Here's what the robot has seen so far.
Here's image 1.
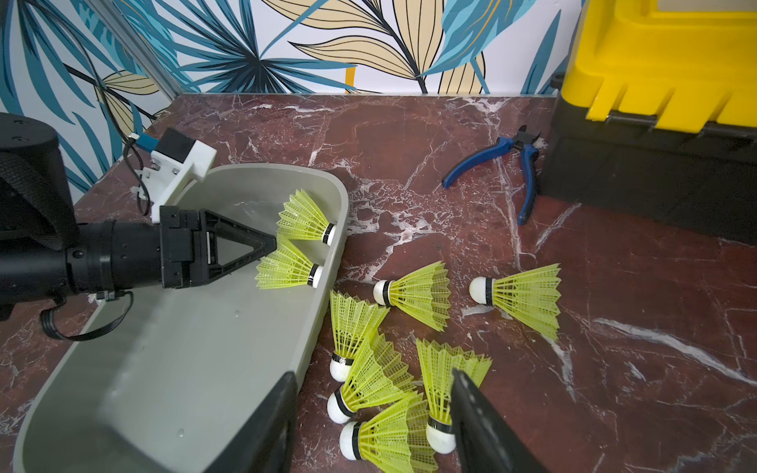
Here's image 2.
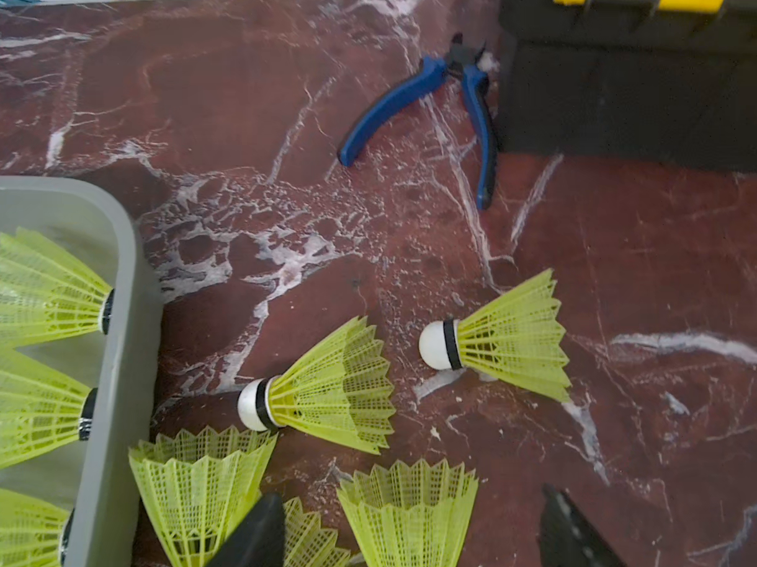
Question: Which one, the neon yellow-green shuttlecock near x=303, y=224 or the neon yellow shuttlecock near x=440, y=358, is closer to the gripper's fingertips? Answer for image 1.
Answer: neon yellow shuttlecock

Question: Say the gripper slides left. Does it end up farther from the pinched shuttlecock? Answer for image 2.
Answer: no

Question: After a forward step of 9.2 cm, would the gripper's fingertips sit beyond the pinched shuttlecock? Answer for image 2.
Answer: no

